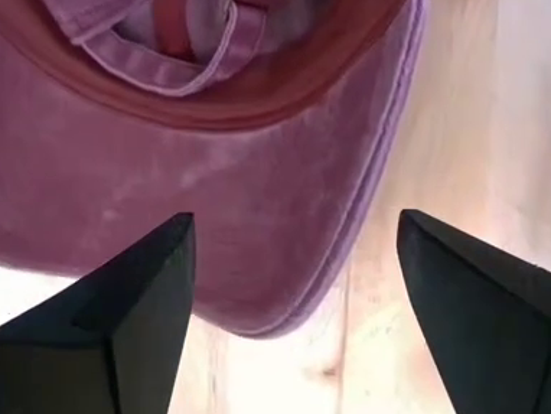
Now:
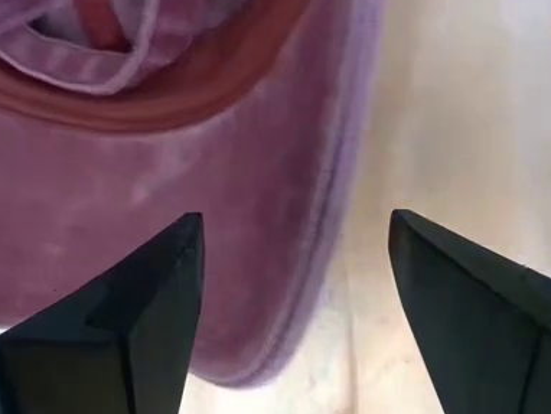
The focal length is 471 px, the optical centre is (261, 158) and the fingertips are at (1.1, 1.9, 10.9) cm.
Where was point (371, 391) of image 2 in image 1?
[357, 352]
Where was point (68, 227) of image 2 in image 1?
[123, 199]
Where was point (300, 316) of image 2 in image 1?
[323, 287]
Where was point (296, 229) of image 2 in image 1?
[326, 223]
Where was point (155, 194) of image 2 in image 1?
[201, 181]
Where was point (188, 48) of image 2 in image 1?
[244, 67]
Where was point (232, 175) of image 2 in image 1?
[269, 176]
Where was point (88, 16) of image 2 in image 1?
[162, 28]
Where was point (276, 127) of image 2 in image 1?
[316, 147]
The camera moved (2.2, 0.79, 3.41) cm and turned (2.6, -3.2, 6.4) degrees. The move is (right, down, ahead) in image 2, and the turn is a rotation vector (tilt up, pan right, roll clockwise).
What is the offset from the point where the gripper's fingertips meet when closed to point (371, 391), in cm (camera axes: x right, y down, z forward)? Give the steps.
Match in image 1: (357, 352)
Lens distortion: small
Corrected for the turn = (357, 352) rotated by (-2.6, 3.2, -6.4) degrees = (410, 367)
Disparity in x = 410 - 371 = 39 px
Pixels from centre = 410 - 261 = 149 px
Depth = (focal length * move right - pixels from centre * move ahead) / disparity = (471 * 2.2 - 149 * 3.41) / 39 = (1036.2 - 508.09) / 39 = 528.11 / 39 = 13.5 cm
Right of the camera = (x - centre x) * depth / focal length = (371 - 261) * 13.5 / 471 = 3.2 cm
Down from the camera = (y - centre y) * depth / focal length = (391 - 158) * 13.5 / 471 = 6.7 cm
Offset = (right, down, depth) - fingertips = (3.2, 6.7, 13.5) - (1.1, 1.9, 10.9) = (2.1, 4.8, 2.6) cm
Is that point where the fingertips would close? no
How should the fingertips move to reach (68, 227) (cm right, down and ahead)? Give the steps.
Match in image 1: (123, 199)
Lens distortion: small
Corrected for the turn = (123, 199) rotated by (-2.6, 3.2, -6.4) degrees = (157, 233)
Disparity in x = 157 - 68 = 89 px
Pixels from centre = 157 - 261 = -104 px
Depth = (focal length * move right - pixels from centre * move ahead) / disparity = (471 * 2.2 - (-104) * 3.41) / 89 = (1036.2 - (-354.64)) / 89 = 1390.84 / 89 = 15.6 cm
Right of the camera = (x - centre x) * depth / focal length = (68 - 261) * 15.6 / 471 = -6.4 cm
Down from the camera = (y - centre y) * depth / focal length = (227 - 158) * 15.6 / 471 = 2.3 cm
Offset = (right, down, depth) - fingertips = (-6.4, 2.3, 15.6) - (1.1, 1.9, 10.9) = (-7.5, 0.4, 4.7) cm
Is that point where the fingertips would close? no
